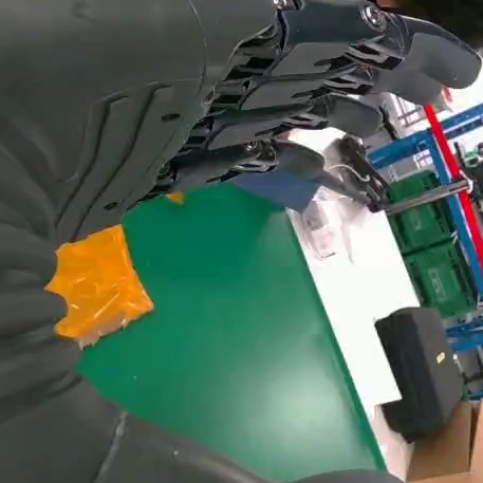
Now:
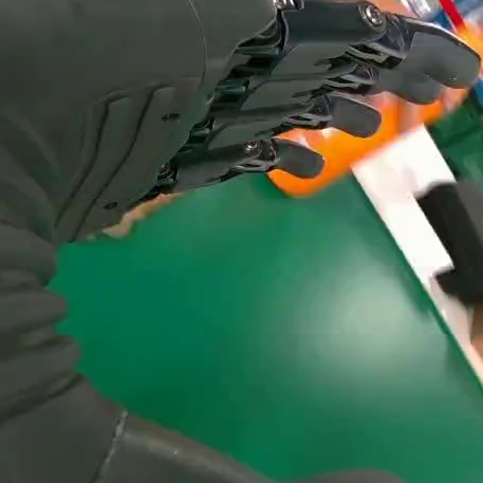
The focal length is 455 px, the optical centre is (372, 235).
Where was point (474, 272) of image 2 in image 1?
[419, 405]
